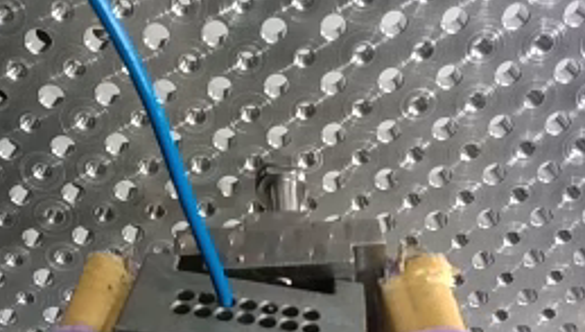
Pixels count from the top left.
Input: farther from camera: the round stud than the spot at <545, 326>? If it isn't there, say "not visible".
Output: no
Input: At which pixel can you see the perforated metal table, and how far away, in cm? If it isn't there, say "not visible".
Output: <509, 62>, 24.7 cm
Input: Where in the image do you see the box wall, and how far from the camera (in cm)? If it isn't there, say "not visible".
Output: not visible
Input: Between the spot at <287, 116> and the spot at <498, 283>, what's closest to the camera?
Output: spot at <287, 116>
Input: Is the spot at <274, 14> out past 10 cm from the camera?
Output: yes
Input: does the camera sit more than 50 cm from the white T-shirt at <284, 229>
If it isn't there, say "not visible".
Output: not visible
